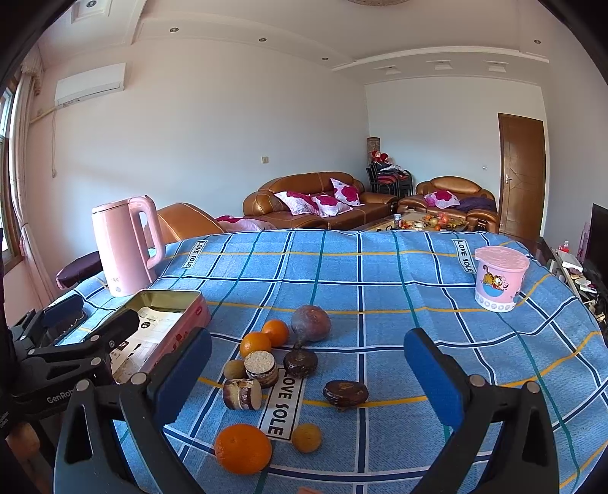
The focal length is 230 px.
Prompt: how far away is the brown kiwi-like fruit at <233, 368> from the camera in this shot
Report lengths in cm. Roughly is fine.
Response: 22

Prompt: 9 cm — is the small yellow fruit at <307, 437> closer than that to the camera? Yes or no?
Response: no

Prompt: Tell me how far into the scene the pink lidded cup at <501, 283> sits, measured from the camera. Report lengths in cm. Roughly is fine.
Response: 26

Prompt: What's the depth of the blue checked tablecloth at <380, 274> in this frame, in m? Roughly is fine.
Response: 0.42

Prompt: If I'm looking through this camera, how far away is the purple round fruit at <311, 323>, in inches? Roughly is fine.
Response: 11

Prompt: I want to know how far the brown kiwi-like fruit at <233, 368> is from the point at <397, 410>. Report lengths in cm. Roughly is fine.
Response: 17

